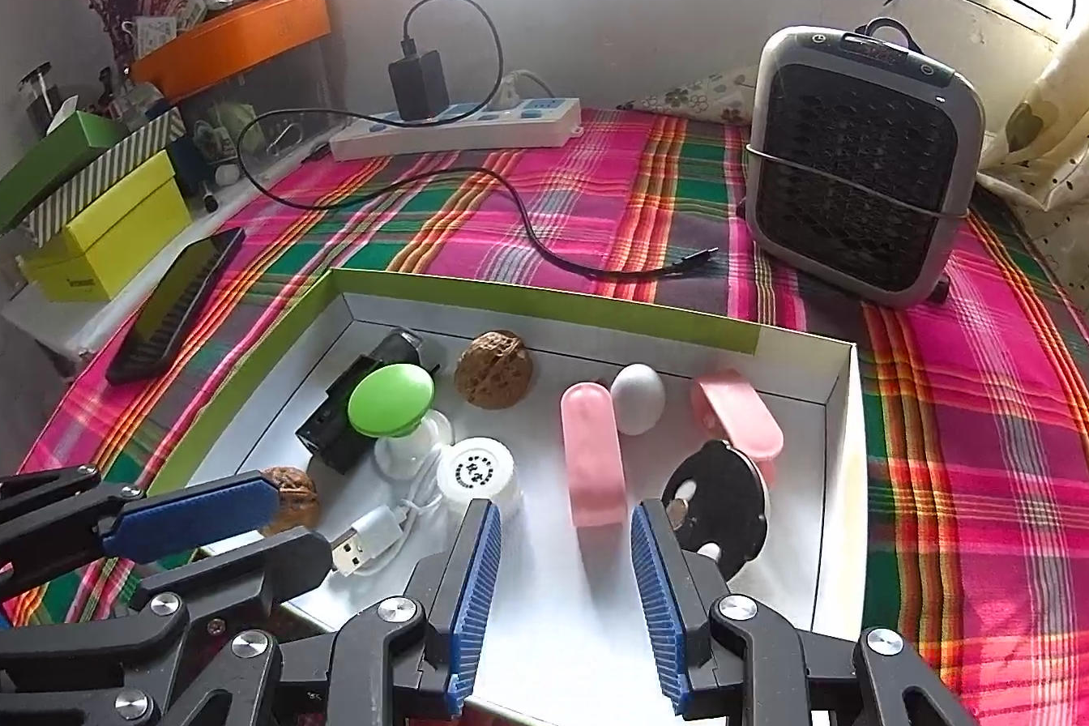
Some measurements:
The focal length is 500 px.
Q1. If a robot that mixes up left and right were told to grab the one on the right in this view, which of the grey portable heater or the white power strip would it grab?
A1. the white power strip

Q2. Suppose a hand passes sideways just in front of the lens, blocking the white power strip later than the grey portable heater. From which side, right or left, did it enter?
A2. right

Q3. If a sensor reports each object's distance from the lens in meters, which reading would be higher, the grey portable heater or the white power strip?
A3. the white power strip

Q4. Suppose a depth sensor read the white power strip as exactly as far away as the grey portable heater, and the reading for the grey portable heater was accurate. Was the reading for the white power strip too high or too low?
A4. too low

